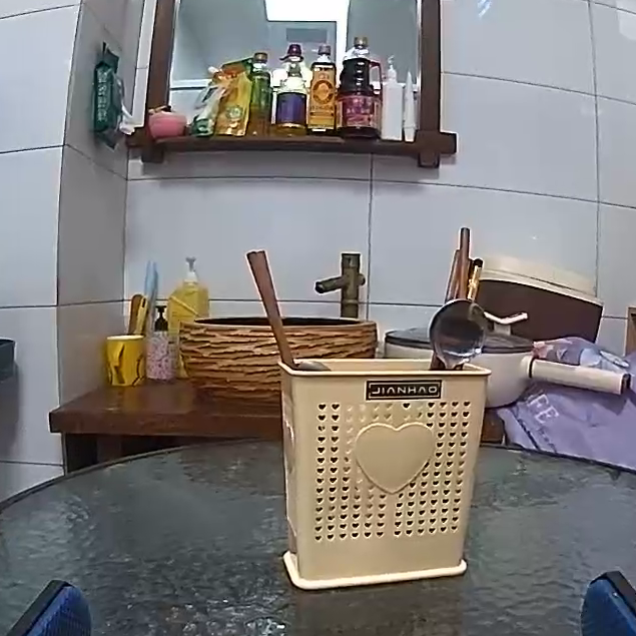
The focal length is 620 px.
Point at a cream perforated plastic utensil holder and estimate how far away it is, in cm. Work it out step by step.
Position in the image: (380, 438)
Endpoints: (285, 474), (474, 474)
Span in pixels = 474 - 285 = 189 px
Real span: about 13.6 cm
Depth = focal length * real span / span in pixels = 620 * 13.6 / 189 = 44.6 cm
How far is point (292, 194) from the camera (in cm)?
140.7
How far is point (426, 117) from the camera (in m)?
1.358
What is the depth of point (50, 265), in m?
1.018
